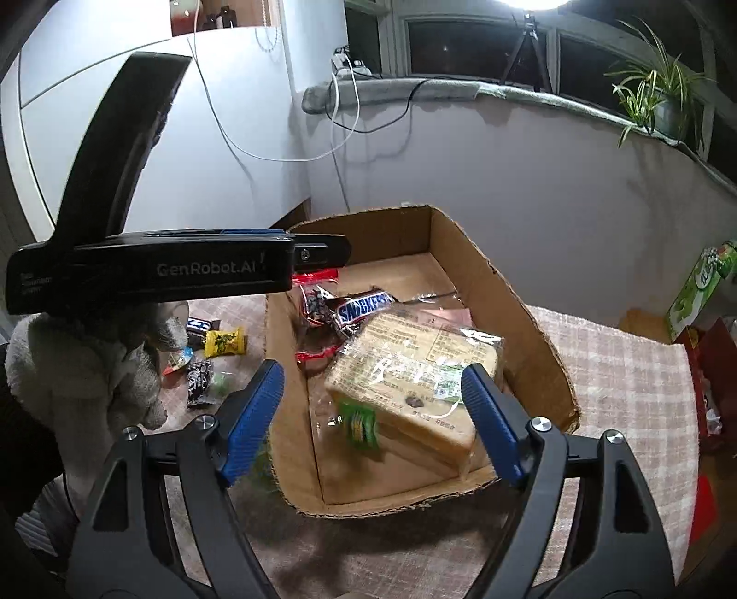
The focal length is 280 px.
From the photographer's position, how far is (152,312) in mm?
100

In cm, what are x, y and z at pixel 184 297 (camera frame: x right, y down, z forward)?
(-6.0, 0.2, 7.8)

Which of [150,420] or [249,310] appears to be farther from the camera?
[249,310]

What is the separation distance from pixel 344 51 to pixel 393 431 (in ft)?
3.160

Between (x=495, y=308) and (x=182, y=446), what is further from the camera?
(x=495, y=308)

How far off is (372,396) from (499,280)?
0.128m

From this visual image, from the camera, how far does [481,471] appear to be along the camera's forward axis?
143mm

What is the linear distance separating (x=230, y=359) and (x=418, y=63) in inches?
55.52

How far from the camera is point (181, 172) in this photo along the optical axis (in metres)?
0.416

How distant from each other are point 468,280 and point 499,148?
0.408 m

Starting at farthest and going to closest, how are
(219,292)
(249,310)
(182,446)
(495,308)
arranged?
(249,310)
(495,308)
(219,292)
(182,446)

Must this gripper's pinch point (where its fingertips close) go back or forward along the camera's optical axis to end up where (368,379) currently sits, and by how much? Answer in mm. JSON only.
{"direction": "forward", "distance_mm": 48}

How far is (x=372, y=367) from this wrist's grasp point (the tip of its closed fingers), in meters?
0.055

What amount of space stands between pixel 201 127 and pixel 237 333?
17.56 inches

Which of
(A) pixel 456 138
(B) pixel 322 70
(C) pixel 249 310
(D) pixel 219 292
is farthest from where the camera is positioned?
(B) pixel 322 70

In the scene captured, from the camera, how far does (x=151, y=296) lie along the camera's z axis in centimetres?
7.0

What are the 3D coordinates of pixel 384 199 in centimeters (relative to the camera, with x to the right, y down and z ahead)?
(3.6, -23.2, 69.9)

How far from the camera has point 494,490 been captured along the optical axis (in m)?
0.142

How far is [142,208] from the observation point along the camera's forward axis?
0.364 metres

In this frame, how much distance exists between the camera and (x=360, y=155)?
646 millimetres

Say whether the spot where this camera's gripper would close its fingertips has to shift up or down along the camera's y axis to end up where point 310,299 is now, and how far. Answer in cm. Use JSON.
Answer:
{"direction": "up", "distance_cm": 2.9}

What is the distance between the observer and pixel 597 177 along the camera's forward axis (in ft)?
1.337

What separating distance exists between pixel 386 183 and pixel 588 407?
2.064ft

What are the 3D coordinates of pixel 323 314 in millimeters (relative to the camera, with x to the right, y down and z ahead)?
(-38, 19, 230)

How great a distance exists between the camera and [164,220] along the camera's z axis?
16.27 inches

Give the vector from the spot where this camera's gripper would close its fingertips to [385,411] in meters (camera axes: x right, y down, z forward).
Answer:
(0.008, 0.037, 0.033)

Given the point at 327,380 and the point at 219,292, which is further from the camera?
the point at 327,380
